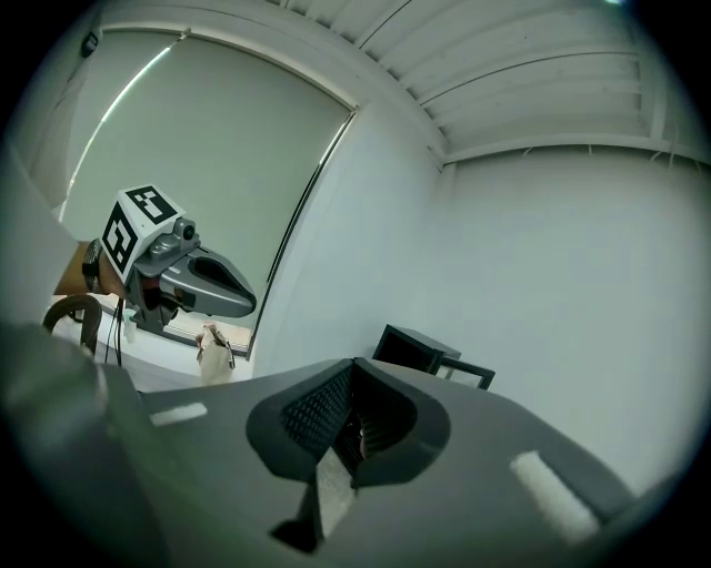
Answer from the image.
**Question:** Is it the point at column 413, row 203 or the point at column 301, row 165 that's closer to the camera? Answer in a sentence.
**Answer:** Of the point at column 413, row 203 and the point at column 301, row 165, the shallower in depth is the point at column 301, row 165.

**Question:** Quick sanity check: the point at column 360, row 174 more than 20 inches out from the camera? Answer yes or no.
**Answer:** yes

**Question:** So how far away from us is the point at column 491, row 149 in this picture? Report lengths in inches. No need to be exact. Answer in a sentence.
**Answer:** From the viewpoint of this photo, the point at column 491, row 149 is 38 inches away.

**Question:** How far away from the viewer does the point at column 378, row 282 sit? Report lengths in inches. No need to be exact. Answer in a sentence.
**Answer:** Looking through the camera, the point at column 378, row 282 is about 49 inches away.

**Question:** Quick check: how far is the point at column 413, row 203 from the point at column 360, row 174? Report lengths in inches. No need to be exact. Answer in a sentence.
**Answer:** The distance separating the point at column 413, row 203 and the point at column 360, row 174 is roughly 21 inches.

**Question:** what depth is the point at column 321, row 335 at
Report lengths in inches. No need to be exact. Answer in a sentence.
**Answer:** The picture puts the point at column 321, row 335 at a depth of 42 inches.

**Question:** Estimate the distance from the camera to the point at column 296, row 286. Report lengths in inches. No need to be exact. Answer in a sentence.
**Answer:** Looking through the camera, the point at column 296, row 286 is about 37 inches away.

